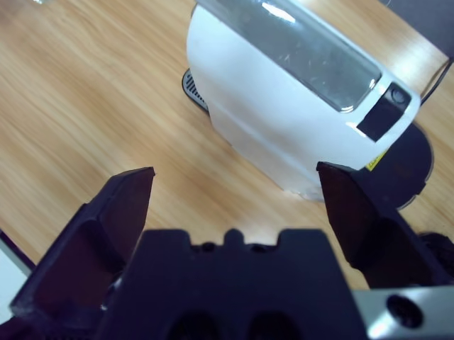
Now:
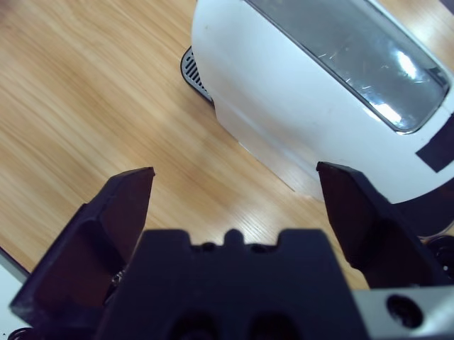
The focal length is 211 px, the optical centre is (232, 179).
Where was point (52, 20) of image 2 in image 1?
[74, 46]
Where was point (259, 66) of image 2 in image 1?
[236, 68]
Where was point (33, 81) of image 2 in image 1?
[55, 95]
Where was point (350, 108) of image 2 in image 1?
[303, 96]
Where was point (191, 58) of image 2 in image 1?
[190, 75]
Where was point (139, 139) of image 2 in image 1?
[144, 144]
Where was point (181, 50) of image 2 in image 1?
[183, 70]
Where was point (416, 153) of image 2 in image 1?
[357, 127]
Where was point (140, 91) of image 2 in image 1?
[147, 104]
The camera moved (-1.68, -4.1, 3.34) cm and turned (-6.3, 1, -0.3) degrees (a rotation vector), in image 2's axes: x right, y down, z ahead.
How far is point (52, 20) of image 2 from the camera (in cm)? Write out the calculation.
Same point in image 1: (74, 46)
Lens distortion: too large to triangulate
Estimated depth ≈ 31.8 cm
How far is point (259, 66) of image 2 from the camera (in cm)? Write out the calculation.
Same point in image 1: (236, 68)
Lens distortion: small
Corrected for the turn = (236, 68) rotated by (6.3, -1, 0.3) degrees = (233, 36)
Parallax in y = 36 - 66 = -30 px
Pixels from centre = 36 - 179 = -143 px
Depth = (focal length × move down - pixels from centre × move ahead) / parallax = (211 × (-4.1) - (-143) × 3.34) / (-30) = (-865.1 - (-477.62)) / (-30) = -387.48 / (-30) = 12.9 cm
